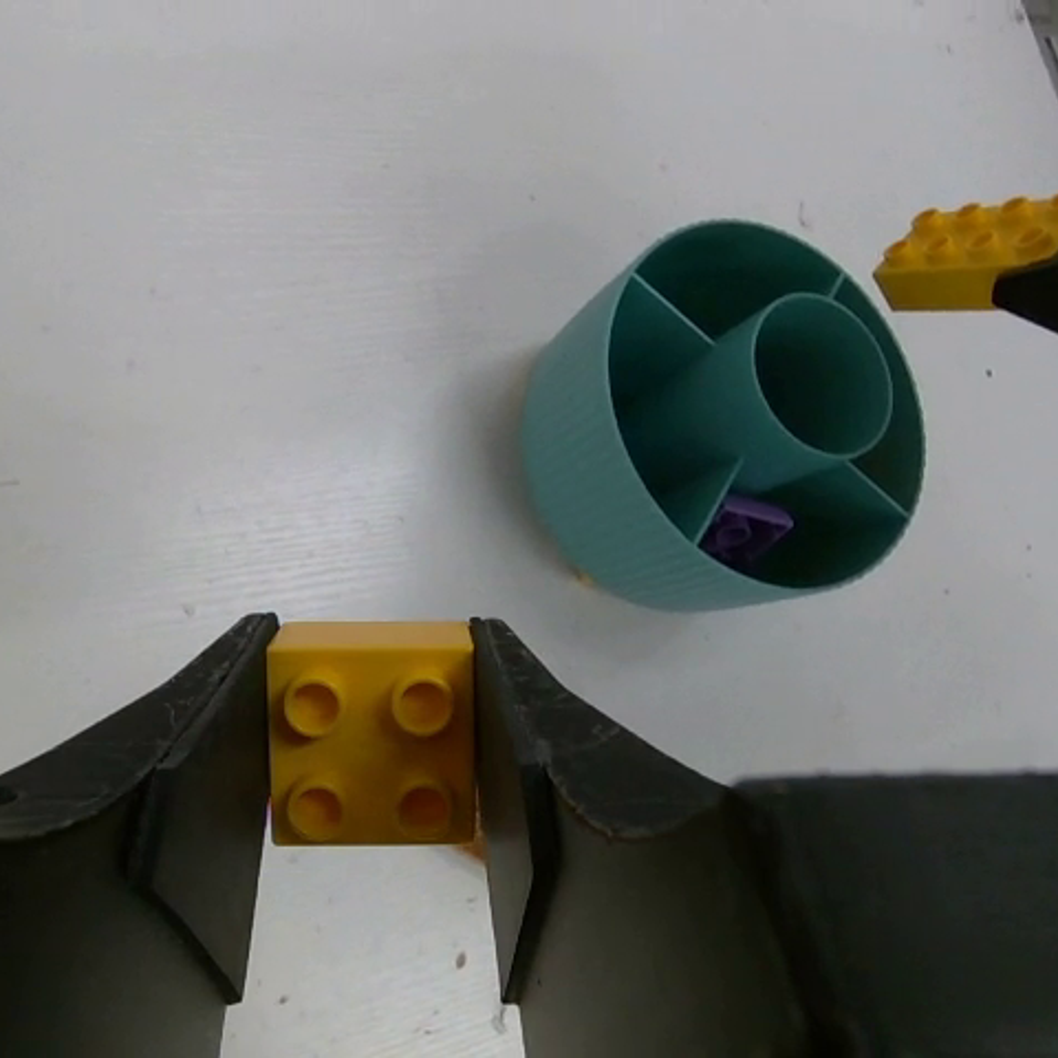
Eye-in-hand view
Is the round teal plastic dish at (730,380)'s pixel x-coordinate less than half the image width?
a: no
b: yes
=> a
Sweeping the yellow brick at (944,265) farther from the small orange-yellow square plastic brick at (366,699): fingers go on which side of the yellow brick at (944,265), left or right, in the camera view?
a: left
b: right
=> a
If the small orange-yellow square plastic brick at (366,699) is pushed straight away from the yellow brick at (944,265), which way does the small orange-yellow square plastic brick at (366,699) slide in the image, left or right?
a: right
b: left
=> b
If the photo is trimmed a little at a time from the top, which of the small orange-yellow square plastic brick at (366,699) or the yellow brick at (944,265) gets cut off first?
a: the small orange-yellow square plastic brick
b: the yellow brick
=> b
